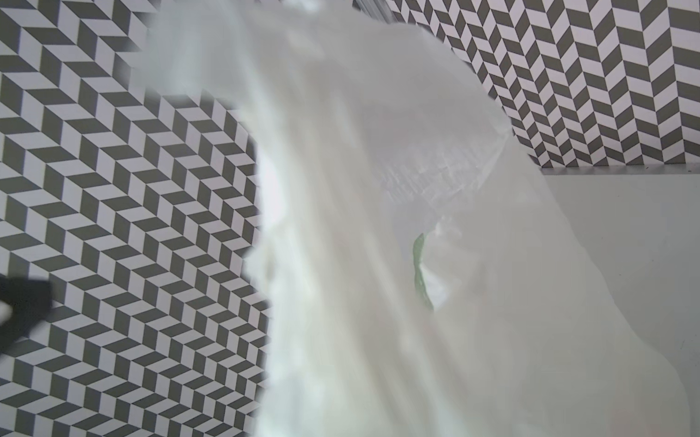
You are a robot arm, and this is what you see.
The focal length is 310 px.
Query: How far does the point at <683, 163> sit from the point at <125, 260>?
1: 0.771 metres 2: 1.174 metres
Result: 1
Query: Looking at this photo, is the point at <683, 163> farther from the camera than the point at <125, 260>?
1: Yes 2: No
Result: 2
Query: closer to camera: the point at <629, 169> or the point at <222, 165>?
1: the point at <222, 165> 2: the point at <629, 169>
Result: 2
